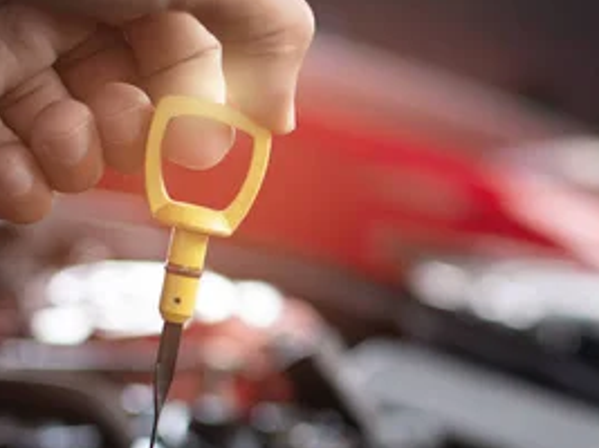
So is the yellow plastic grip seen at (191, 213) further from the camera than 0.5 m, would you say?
Yes.
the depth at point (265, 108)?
73.1 cm.
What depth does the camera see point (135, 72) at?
74.8 cm.
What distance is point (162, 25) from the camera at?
73.1 cm.
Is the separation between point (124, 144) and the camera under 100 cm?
Yes.
